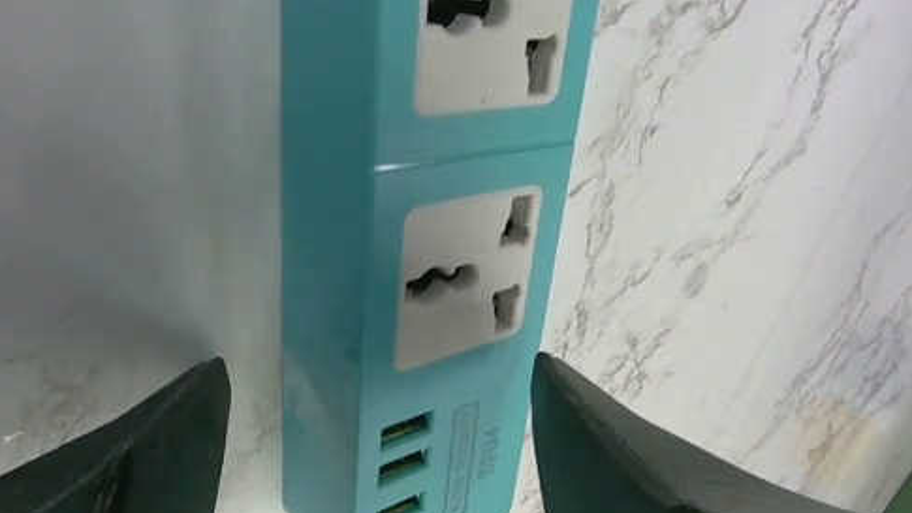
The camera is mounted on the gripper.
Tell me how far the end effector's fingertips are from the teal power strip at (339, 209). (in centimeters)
The gap is 3.8 cm.
